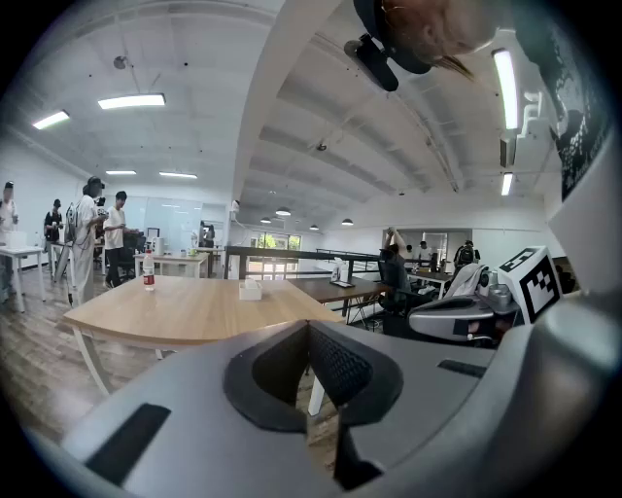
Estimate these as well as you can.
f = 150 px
how far away is the point at x=435, y=295 from the wooden table at x=194, y=311 529 centimeters
please estimate depth for the wooden table at x=194, y=311 49 centimeters
The point at x=231, y=120 and the point at x=346, y=194: how much farther off is the second one? 325 centimeters
I want to know how far the point at x=305, y=220 is from the camera. 583 centimeters
In three-dimensional space, how far apart are the point at x=373, y=236 and the point at x=419, y=302? 475 centimeters
I want to know how far the point at x=231, y=120 is from the point at x=275, y=133. 105 centimeters
Which is further into the scene, the point at x=435, y=295 or the point at x=275, y=133? The point at x=435, y=295
